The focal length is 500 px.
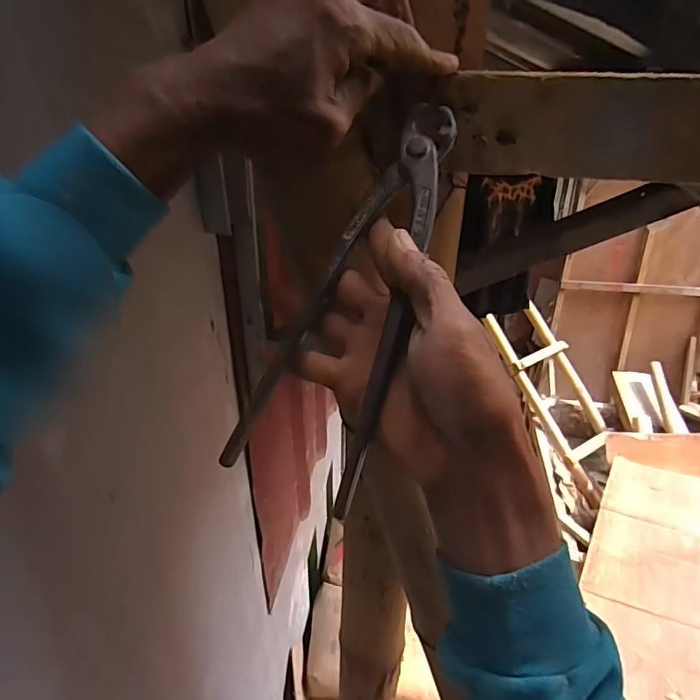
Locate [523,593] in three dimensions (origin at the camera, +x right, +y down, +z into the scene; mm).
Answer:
(74, 103, 211)

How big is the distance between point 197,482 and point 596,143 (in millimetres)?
656

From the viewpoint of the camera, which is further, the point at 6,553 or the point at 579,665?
the point at 6,553

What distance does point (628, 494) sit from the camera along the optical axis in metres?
2.179

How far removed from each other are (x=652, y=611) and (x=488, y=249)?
1791 mm

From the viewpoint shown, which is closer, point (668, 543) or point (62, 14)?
point (62, 14)

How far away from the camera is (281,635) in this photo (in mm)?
1317

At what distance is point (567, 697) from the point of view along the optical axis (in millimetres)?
203

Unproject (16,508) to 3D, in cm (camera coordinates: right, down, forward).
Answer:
(-26.4, 12.6, 39.4)

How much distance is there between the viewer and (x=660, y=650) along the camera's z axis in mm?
1775

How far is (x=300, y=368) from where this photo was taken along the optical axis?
271mm

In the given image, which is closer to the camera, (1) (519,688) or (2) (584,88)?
(1) (519,688)

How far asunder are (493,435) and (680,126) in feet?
0.678

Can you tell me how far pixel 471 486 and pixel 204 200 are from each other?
56.2 centimetres

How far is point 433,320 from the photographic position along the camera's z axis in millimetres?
220

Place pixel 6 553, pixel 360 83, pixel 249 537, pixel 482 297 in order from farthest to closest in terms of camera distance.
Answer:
1. pixel 482 297
2. pixel 249 537
3. pixel 6 553
4. pixel 360 83

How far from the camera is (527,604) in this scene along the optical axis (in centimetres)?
21.1

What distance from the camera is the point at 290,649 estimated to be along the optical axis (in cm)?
141.2

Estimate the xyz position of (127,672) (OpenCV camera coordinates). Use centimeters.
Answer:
(-25.5, 37.0, 57.2)

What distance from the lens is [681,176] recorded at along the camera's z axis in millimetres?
281

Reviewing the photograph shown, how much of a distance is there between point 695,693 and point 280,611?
1.471 metres

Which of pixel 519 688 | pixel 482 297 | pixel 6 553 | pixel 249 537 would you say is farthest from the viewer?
pixel 482 297

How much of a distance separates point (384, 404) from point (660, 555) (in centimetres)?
223.9
